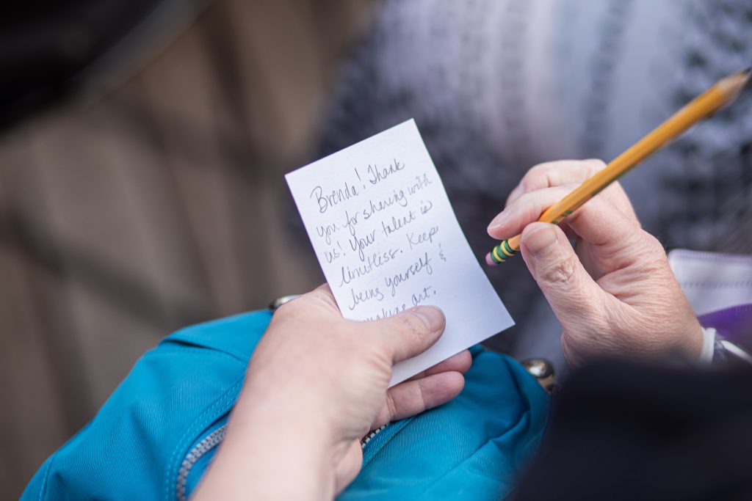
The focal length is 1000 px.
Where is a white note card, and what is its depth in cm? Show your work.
Pixel: (396, 242)
Opposite edges: (333, 154), (468, 345)
Span in the image = √((468 - 333)² + (345 - 154)²) = 234 px
Real span ≈ 10.3 cm
Distance from the camera = focal length × real span / span in the image = 1000 × 10.3 / 234 = 44.0 cm
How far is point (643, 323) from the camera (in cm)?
43.8
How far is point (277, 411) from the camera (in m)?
0.376
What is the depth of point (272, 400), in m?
0.379
